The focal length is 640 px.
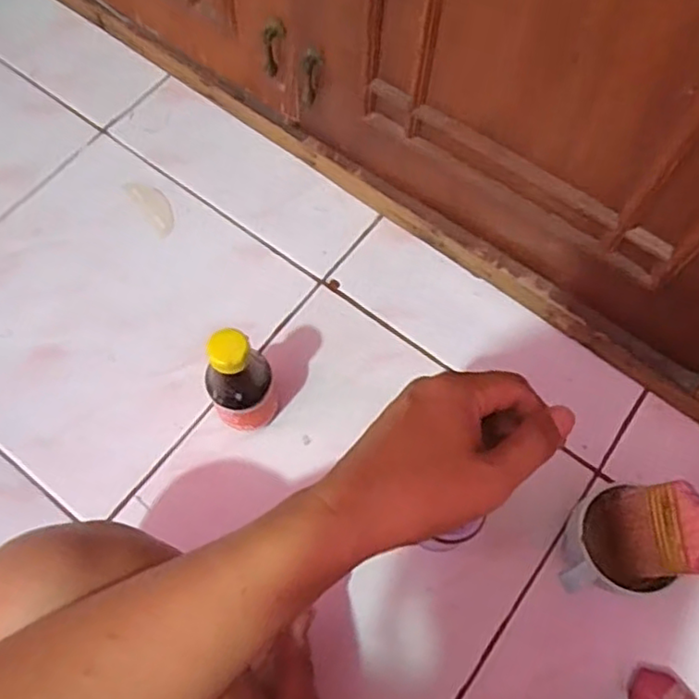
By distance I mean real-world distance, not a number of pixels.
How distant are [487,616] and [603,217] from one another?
0.315 metres

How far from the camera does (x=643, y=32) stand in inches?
14.10

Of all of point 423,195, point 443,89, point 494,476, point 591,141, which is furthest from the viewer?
point 423,195

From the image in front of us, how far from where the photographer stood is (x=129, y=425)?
0.562 metres

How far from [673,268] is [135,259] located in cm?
46.7

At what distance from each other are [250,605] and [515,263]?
0.412 metres

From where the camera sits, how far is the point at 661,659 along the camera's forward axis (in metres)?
0.495

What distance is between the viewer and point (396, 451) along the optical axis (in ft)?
0.986

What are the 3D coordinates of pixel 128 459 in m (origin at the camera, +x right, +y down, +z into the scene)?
(-0.191, 0.094, 0.547)

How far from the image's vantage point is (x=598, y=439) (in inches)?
22.10

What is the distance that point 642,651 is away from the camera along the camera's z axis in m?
0.498

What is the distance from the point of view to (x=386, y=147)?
571mm

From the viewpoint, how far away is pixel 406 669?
48.7cm

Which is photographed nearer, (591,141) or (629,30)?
(629,30)

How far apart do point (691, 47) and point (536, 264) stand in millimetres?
240

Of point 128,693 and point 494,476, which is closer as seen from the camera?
point 128,693

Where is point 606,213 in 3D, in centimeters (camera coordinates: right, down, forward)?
(18.5, -9.9, 46.7)

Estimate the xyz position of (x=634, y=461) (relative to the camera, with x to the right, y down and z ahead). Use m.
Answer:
(0.243, 0.096, 0.554)

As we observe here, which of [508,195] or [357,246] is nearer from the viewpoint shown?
[508,195]

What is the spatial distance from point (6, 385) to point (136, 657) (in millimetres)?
401

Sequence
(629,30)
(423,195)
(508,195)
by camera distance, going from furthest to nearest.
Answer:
(423,195)
(508,195)
(629,30)

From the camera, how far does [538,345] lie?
1.939 ft

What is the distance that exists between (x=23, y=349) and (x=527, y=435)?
47.3cm
